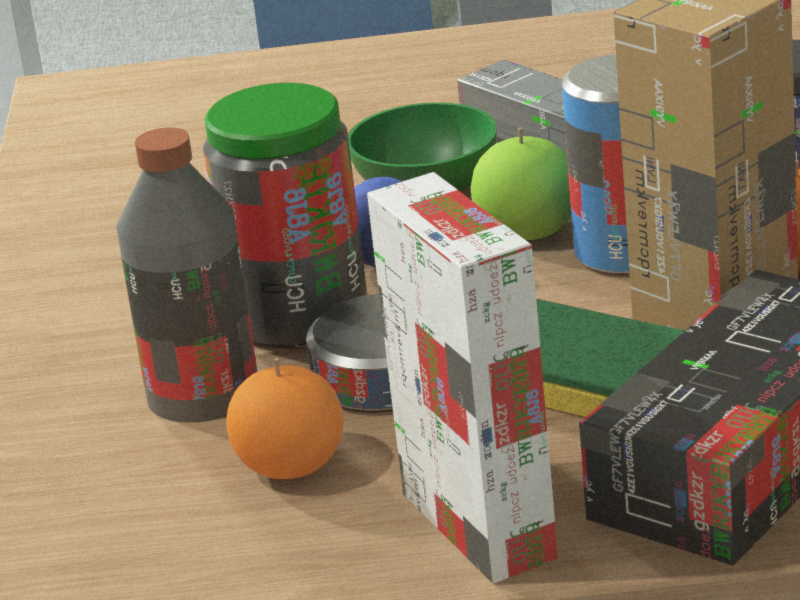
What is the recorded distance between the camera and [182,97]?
176.7 centimetres

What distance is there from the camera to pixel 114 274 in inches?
59.96

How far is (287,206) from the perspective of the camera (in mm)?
1363

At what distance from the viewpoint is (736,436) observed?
1168 mm

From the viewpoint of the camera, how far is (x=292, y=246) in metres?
1.375

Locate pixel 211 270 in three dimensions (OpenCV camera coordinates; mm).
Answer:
(-104, -16, 1311)

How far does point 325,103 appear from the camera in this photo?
1378mm

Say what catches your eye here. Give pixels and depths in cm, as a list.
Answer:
- bottle (184, 284): 130.8 cm
- bowl (422, 142): 161.6 cm

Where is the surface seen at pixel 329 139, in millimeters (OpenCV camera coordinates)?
(-41, -92, 1369)

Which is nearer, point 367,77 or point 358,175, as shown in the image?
point 358,175

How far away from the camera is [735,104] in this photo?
129.0 centimetres

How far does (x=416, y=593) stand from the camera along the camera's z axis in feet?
3.878

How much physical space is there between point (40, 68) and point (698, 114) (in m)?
1.584

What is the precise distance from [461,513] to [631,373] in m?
0.160

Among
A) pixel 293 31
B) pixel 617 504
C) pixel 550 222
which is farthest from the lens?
pixel 293 31

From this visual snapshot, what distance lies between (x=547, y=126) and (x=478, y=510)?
478 millimetres

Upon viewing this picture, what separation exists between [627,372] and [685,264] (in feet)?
0.262
